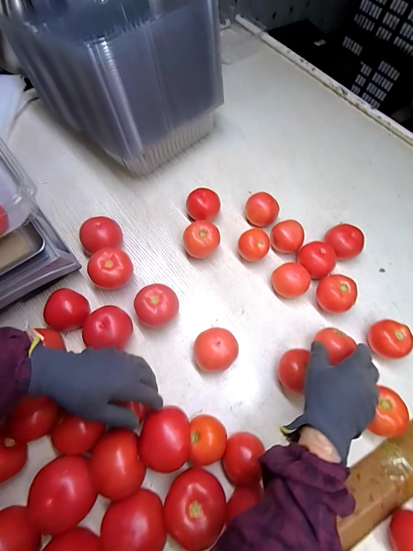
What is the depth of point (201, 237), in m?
0.486
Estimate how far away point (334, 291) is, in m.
0.462
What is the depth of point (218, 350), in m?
0.409
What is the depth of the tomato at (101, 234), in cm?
51.3
